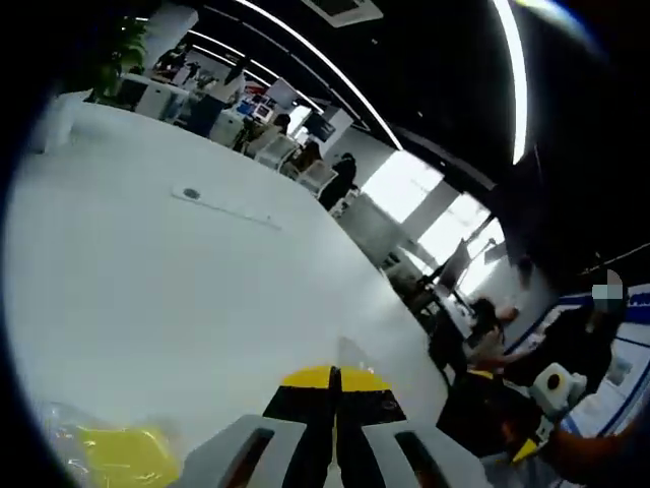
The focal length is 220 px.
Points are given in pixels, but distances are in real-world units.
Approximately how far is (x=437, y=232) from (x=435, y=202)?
0.734m

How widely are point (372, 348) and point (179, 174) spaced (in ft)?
1.856

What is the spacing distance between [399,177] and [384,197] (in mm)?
695

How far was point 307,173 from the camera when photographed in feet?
9.083

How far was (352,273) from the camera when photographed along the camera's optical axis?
63.4cm

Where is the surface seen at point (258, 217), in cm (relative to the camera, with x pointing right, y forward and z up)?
(-18.9, 48.8, 11.8)

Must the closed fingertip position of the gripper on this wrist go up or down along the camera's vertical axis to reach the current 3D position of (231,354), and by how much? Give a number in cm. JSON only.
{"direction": "down", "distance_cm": 4.4}

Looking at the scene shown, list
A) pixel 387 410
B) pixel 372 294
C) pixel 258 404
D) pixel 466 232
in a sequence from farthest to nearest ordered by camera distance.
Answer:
pixel 466 232 > pixel 372 294 > pixel 258 404 > pixel 387 410

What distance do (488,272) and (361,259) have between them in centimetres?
407.4

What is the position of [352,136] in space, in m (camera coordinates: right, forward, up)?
(0.518, 5.867, 4.053)

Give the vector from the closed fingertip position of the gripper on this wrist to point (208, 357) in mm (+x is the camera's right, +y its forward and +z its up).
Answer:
(-126, 51, -41)

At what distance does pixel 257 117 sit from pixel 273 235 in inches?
117.99

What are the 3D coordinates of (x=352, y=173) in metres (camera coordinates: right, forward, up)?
(0.268, 3.260, 1.502)

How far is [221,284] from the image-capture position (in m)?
0.262

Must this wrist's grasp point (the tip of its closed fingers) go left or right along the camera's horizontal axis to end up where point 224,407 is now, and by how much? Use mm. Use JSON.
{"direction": "left", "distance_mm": 100}

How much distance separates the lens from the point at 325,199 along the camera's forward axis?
11.067ft

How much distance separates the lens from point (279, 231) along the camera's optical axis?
1.679 ft

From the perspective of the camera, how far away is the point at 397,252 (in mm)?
2169

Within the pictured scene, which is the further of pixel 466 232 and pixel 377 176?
pixel 377 176

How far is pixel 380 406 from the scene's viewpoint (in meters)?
0.065

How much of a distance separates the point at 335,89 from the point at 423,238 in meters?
4.325

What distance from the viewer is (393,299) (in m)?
0.716

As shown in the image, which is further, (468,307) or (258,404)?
(468,307)

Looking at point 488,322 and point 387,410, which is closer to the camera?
point 387,410

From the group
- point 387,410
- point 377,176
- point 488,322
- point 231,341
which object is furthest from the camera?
point 377,176

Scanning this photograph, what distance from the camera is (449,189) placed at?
14.353ft

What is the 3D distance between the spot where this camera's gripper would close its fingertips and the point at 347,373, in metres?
0.029
